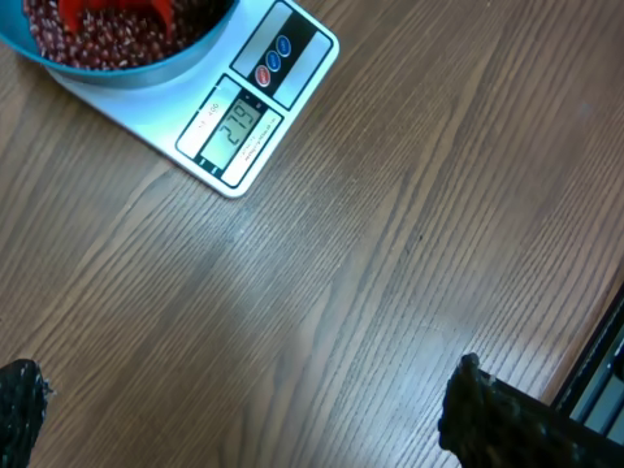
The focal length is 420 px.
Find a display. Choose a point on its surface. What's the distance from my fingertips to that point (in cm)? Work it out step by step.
Where the fingertips would meet: pixel (246, 384), depth ~ 9.5 cm
Display: pixel (233, 129), depth ~ 31.3 cm
Forward = object depth - fingertip depth = 31.3 - 9.5 = 21.8 cm
Right of the fingertips ~ -1.2 cm
Down from the fingertips ~ -11.2 cm
Total distance = sqrt(forward**2 + right**2 + down**2) = sqrt(21.8**2 + (-1.2)**2 + (-11.2)**2) = 24.5 cm
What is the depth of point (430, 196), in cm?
34.3
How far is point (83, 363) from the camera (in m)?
0.311
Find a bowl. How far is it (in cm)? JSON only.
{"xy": [152, 77], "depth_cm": 25.3}
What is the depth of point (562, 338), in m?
0.346
